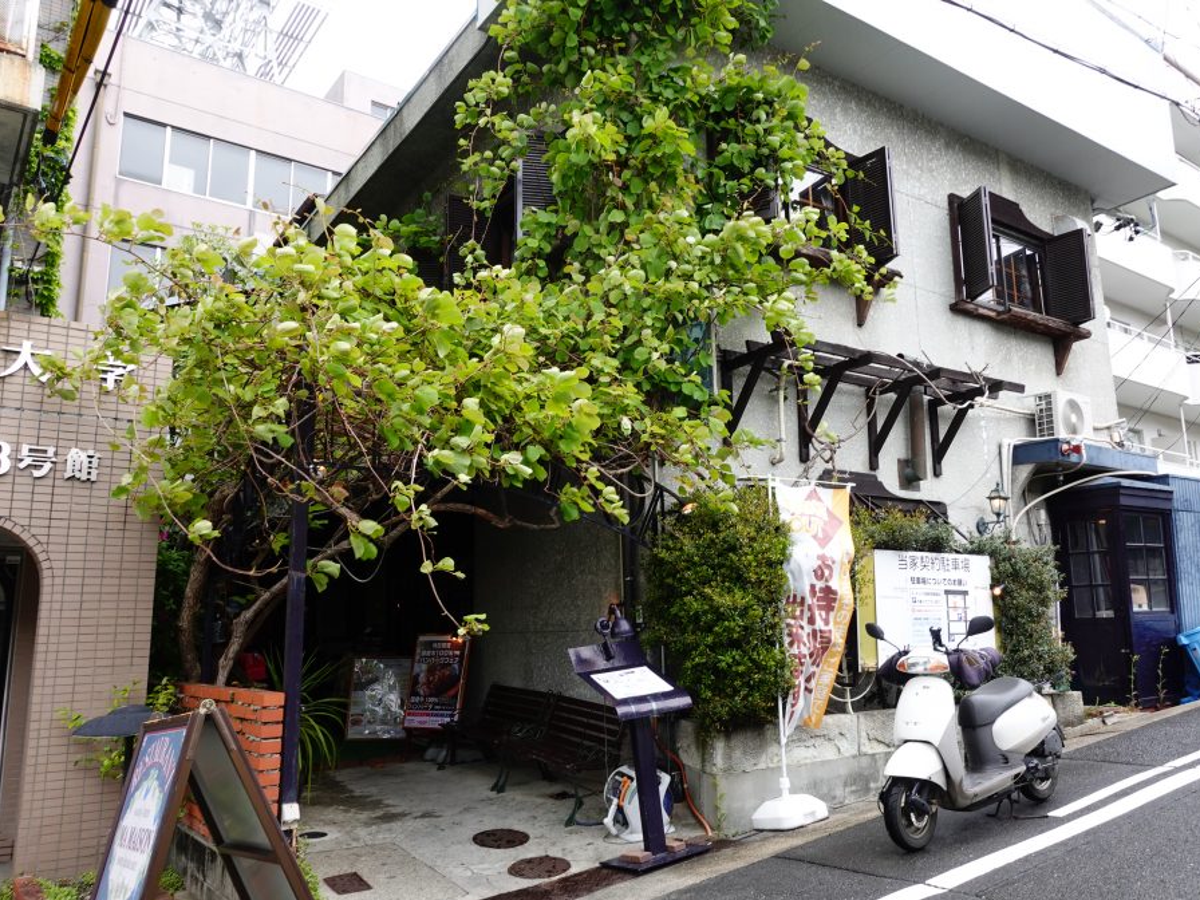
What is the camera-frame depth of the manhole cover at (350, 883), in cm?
623.4
